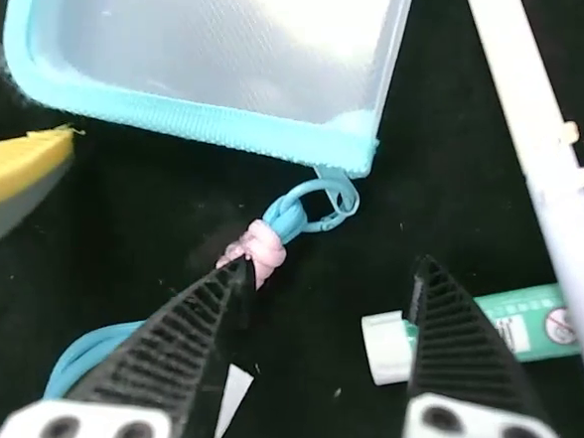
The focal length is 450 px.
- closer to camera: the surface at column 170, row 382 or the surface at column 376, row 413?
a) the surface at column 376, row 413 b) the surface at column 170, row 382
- b
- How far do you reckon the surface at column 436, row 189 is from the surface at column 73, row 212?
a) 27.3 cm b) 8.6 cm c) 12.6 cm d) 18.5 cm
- c
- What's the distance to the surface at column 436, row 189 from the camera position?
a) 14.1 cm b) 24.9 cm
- a
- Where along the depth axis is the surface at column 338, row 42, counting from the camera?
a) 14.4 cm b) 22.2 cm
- a
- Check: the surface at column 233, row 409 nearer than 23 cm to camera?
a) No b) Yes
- b
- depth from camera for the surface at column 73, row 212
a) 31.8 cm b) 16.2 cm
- b
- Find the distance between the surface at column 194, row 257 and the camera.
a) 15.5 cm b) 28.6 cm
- a
